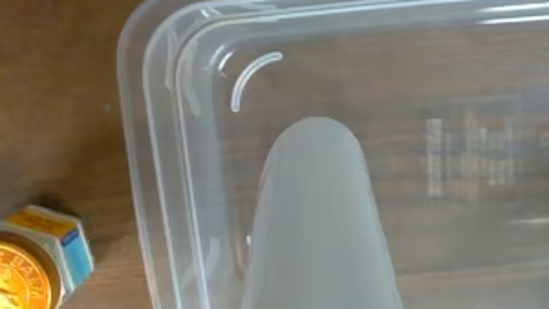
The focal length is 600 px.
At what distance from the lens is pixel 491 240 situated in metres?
0.263

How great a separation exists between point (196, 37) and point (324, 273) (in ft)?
0.575

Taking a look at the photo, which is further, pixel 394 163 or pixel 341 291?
pixel 394 163

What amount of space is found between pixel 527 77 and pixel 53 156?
0.679 feet

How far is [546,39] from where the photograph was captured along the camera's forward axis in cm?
25.0

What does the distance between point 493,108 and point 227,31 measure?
118 mm

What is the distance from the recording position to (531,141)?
0.256m

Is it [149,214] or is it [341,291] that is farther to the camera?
[149,214]

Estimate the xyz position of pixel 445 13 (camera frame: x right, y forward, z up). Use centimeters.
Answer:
(7.2, 25.1, 5.9)

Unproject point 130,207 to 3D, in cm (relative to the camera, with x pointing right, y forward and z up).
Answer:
(-6.2, 26.7, -2.4)

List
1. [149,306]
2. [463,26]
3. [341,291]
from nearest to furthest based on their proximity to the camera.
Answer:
[341,291]
[463,26]
[149,306]

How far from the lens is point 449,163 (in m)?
0.259

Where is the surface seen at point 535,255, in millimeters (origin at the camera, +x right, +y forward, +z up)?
(121, 263, -46)

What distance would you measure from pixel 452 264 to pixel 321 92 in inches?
3.90

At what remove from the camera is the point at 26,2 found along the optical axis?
25.7 cm

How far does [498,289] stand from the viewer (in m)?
0.267

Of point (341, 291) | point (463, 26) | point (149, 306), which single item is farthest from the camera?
point (149, 306)

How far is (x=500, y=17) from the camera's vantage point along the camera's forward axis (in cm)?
25.0

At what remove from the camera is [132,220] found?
26.8 centimetres

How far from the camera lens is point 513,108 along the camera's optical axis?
0.834ft

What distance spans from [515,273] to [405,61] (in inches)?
4.37

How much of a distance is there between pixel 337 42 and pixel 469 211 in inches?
3.74

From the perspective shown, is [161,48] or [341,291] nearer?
[341,291]
